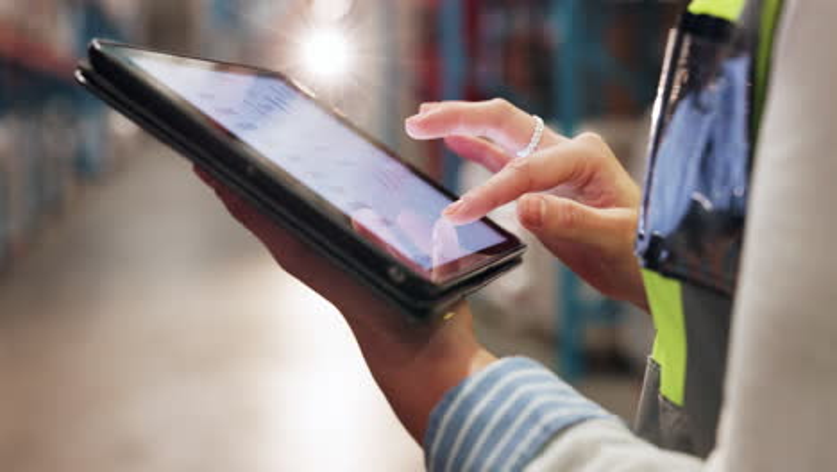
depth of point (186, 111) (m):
0.67
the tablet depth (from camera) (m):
0.69
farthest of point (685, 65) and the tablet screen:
tablet screen
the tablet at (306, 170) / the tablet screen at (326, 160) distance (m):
0.05
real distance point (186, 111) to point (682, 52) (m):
0.23
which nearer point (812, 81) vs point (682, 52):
point (812, 81)
